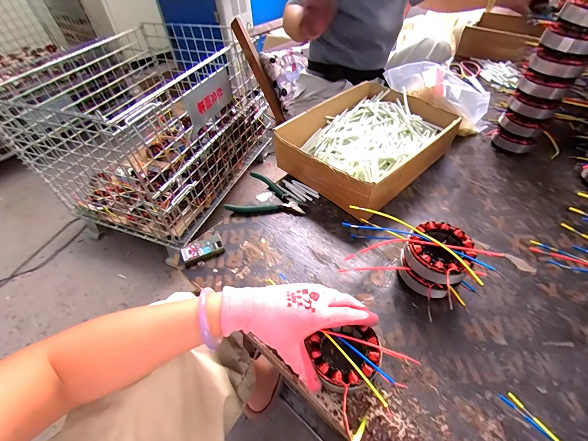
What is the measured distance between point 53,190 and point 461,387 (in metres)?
1.49

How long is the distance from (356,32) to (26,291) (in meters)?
1.52

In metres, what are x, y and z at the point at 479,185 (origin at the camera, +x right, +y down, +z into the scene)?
(0.370, -0.069, 0.576)

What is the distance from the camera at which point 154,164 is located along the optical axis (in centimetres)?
117.3

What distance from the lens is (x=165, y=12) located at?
1.58 m

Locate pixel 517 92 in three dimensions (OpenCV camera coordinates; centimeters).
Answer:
(45.6, -26.1, 58.9)

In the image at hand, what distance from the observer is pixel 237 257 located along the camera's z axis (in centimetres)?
47.2

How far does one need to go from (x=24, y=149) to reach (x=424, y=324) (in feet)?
4.48

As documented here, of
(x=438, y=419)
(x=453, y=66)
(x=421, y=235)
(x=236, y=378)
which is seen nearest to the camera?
(x=438, y=419)

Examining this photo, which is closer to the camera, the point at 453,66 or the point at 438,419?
the point at 438,419

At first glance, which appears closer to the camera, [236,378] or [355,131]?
[236,378]

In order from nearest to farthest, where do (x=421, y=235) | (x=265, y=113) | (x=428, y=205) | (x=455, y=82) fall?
(x=421, y=235)
(x=428, y=205)
(x=455, y=82)
(x=265, y=113)

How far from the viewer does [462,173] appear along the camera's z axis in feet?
1.98

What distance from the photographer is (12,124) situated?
1005 mm

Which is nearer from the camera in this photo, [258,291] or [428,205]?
[258,291]

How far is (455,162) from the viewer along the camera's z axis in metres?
0.63

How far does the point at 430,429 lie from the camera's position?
1.034 feet

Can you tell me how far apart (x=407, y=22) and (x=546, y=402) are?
4.181 ft

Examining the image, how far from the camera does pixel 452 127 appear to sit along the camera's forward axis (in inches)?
22.26

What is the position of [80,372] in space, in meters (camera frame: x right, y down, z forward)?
(-0.211, 0.151, 0.286)

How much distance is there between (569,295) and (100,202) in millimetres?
1358

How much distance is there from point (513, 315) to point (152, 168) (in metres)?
1.22

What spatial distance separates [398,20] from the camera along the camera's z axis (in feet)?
2.92
